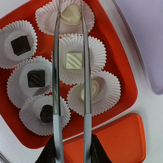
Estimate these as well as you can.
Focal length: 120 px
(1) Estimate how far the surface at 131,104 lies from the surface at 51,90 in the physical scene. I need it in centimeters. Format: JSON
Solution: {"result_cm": 12.0}
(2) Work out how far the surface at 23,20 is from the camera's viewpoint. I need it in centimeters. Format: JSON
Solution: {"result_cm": 14.0}
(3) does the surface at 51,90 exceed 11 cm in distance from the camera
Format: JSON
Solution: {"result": true}
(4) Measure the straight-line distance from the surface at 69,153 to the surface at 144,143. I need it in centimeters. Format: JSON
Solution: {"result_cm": 18.5}
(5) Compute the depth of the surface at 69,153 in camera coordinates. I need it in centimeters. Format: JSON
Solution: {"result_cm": 21.7}
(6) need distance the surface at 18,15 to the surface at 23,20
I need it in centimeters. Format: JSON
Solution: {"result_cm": 1.5}
